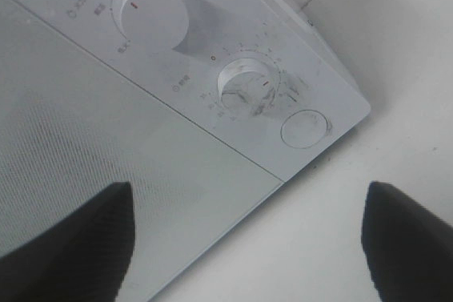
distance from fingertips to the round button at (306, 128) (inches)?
7.2 inches.
